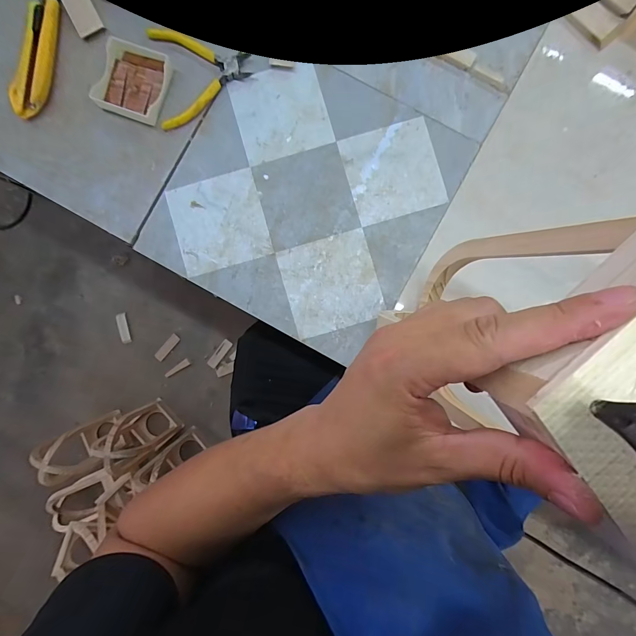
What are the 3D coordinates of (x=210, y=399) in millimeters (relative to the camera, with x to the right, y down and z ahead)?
(-345, 261, 1093)

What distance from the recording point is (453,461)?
0.511ft

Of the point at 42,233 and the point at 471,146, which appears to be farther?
the point at 42,233

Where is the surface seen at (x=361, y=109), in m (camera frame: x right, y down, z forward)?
(0.051, -0.244, 0.398)

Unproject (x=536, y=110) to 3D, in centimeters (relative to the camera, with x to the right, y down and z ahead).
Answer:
(25.2, -24.0, 39.3)

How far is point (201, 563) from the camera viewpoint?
0.280 meters

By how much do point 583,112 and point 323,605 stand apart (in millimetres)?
542

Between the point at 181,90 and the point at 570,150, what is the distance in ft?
1.484

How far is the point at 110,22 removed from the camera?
1.313ft

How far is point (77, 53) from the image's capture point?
395 millimetres

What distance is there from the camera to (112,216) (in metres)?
0.394

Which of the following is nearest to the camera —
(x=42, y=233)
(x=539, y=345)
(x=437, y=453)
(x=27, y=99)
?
(x=539, y=345)

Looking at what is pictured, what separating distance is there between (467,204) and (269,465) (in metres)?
0.350

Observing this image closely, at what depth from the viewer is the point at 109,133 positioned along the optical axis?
390 millimetres

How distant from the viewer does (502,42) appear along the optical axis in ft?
1.316

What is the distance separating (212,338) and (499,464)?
3.372 feet

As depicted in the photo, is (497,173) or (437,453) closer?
(437,453)

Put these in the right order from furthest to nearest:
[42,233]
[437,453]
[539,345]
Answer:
1. [42,233]
2. [437,453]
3. [539,345]

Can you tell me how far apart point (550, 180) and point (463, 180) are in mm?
96

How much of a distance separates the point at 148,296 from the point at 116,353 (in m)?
0.208

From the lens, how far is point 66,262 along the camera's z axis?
1.102m

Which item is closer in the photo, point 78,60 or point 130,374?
point 78,60

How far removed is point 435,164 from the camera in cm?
39.6
